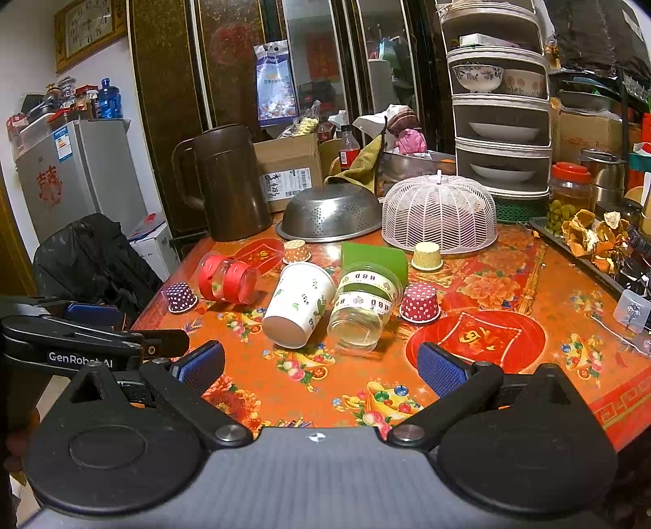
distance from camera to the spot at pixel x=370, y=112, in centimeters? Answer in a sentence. The spot at pixel x=370, y=112 lies at roughly 114.4cm from the camera.
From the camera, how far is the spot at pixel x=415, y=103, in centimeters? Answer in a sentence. Along the camera's viewing axis, the spot at pixel x=415, y=103 is 112.2cm out.
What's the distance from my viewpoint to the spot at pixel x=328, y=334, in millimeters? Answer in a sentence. In camera coordinates, the spot at pixel x=328, y=334 has a depth of 321mm.
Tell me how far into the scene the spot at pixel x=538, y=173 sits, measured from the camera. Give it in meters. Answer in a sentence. The spot at pixel x=538, y=173 is at a depth of 0.496m.
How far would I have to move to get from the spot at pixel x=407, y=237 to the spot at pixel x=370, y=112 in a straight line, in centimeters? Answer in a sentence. Taking depth into account, the spot at pixel x=407, y=237 and the spot at pixel x=370, y=112 are 90.8cm apart.
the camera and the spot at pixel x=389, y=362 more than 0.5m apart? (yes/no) No.
